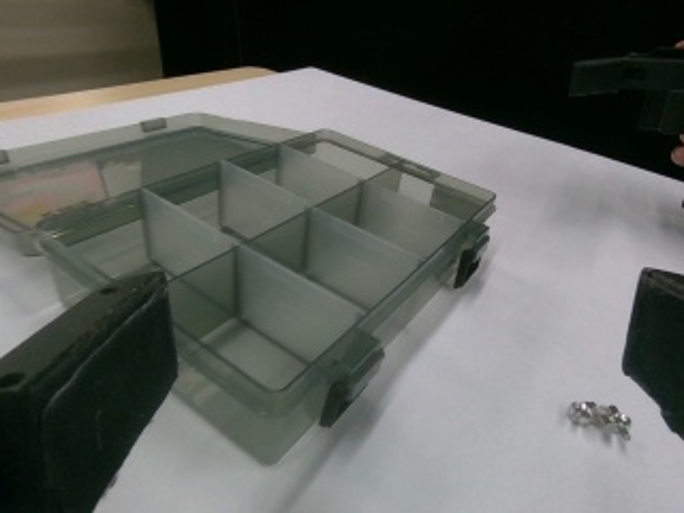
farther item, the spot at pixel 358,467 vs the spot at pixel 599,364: spot at pixel 599,364
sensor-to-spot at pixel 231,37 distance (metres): 1.255
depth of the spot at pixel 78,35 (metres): 1.289
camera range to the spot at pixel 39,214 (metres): 0.257
